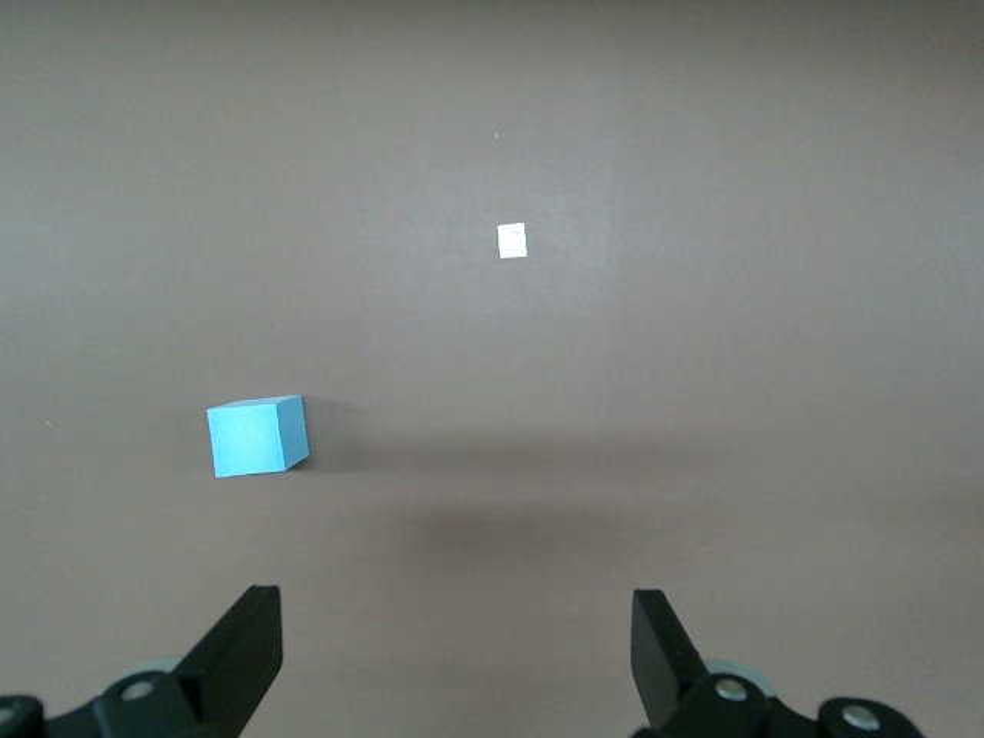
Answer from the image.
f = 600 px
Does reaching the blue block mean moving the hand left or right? Left.
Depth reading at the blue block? 49.7cm.
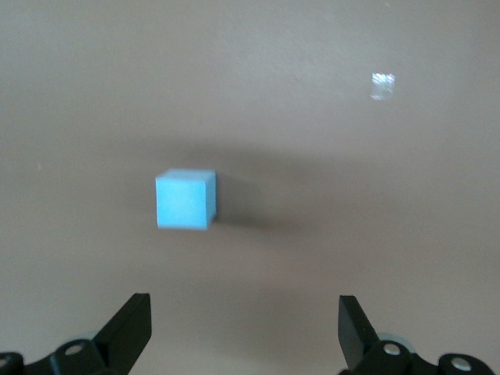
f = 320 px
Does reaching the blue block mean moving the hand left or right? Left.
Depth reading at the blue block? 37.4cm.
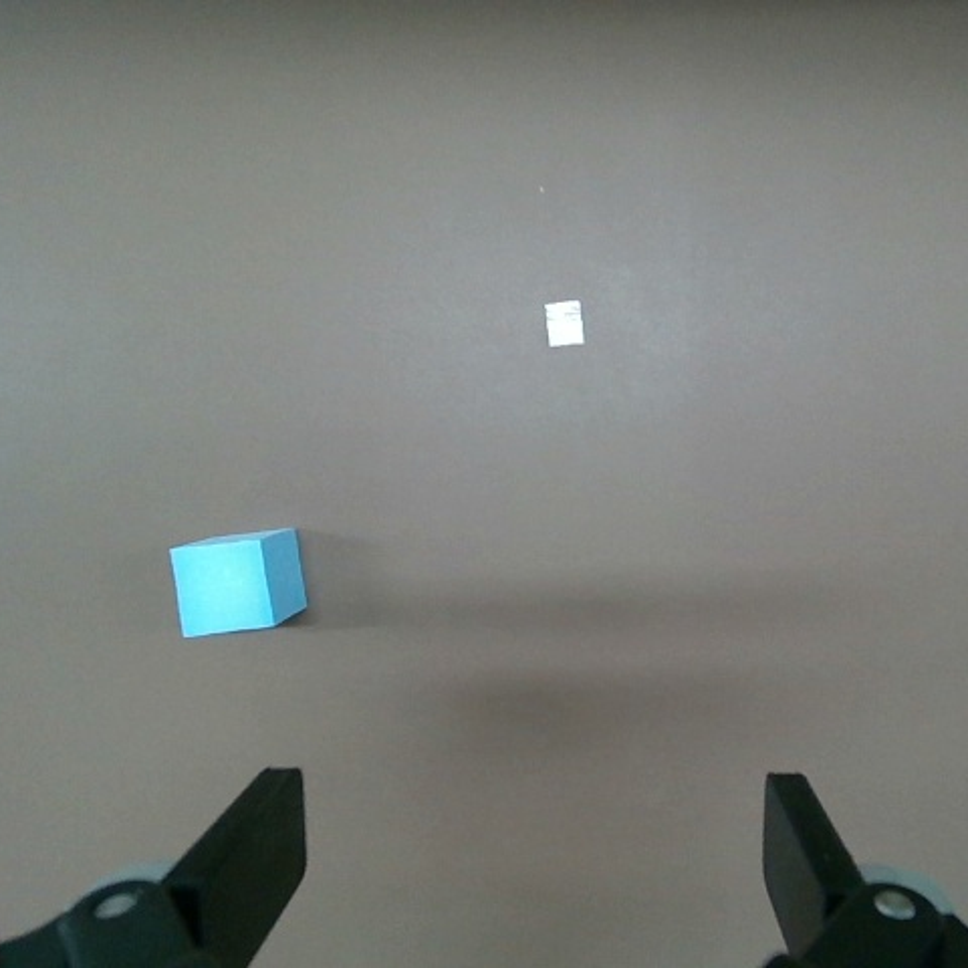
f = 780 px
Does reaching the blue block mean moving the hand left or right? Left.
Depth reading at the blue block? 50.0cm.
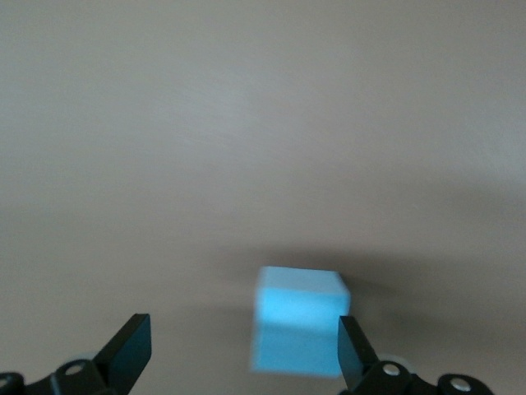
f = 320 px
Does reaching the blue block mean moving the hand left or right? Right.
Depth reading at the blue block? 18.6cm.
